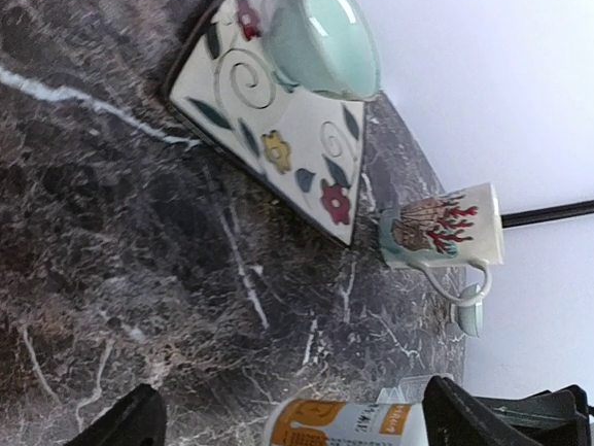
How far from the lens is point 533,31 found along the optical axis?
0.38 metres

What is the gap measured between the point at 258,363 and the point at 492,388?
0.82 m

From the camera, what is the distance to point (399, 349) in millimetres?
426

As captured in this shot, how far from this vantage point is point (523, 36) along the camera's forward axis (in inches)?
15.63

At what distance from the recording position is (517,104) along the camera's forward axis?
1.719 ft

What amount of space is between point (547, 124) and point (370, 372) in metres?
0.57

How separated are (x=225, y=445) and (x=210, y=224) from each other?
0.14 metres

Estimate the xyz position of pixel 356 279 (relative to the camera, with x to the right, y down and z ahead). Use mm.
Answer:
(60, 57, 350)

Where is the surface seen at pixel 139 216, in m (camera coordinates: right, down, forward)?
(-0.082, -0.003, 0.172)

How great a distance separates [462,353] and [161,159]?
0.81 meters

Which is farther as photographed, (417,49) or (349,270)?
(417,49)

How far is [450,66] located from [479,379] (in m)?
0.76

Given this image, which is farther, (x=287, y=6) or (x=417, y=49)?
(x=417, y=49)

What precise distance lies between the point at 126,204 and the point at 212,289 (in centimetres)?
7.3

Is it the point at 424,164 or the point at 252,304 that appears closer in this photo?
the point at 252,304

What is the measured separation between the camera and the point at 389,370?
39.3 cm

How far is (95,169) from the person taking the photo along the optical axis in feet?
0.50

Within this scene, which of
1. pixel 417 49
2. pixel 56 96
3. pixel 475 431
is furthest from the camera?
pixel 417 49

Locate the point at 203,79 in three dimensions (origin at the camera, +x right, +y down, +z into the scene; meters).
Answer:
(-0.058, -0.088, 0.201)

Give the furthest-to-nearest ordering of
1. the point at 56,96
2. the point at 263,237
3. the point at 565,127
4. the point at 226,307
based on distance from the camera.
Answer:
the point at 565,127, the point at 263,237, the point at 226,307, the point at 56,96

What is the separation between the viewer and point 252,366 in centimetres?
22.1

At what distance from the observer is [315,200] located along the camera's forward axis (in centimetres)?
28.8

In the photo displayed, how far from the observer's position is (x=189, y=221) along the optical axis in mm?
199
